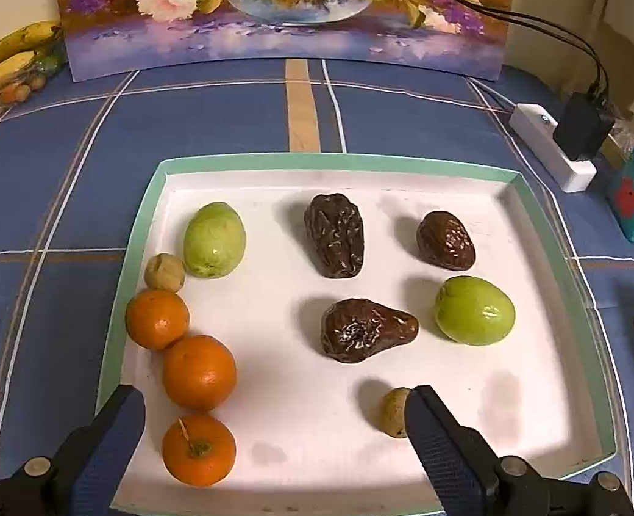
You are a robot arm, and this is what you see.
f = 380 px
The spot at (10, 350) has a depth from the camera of 18.7 cm.
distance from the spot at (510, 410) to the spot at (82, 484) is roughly 22.6 cm
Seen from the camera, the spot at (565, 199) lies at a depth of 31.4 cm.
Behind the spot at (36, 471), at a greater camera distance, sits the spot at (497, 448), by 12.9 cm.
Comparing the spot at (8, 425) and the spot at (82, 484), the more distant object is the spot at (8, 425).
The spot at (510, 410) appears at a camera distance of 19.7 cm.
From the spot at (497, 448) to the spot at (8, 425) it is 30.5 cm.
